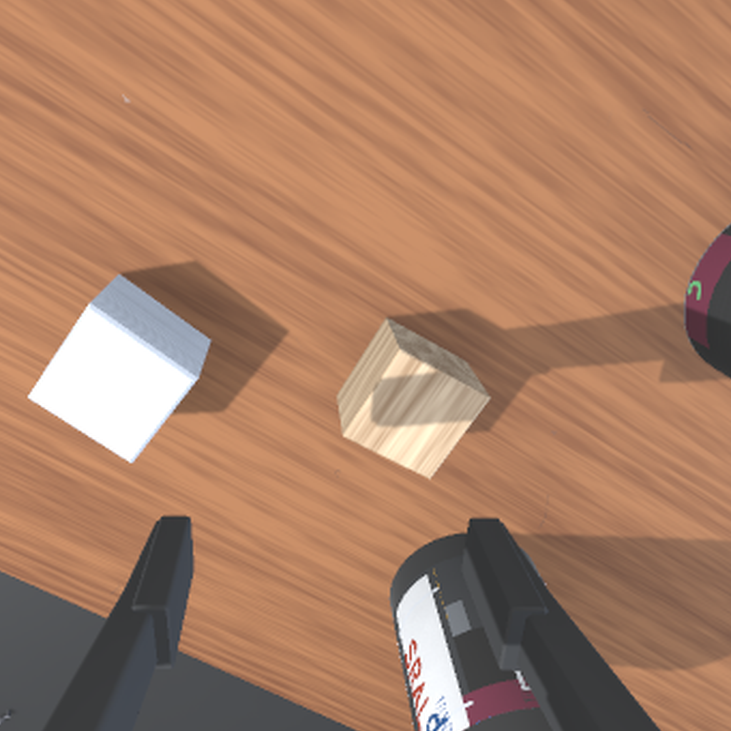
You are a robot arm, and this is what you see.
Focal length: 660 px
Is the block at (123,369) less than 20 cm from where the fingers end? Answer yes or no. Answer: Yes
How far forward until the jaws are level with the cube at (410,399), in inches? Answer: Approx. 2.8 in
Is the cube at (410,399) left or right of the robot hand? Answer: Right
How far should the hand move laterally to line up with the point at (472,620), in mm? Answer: Right by 57 mm
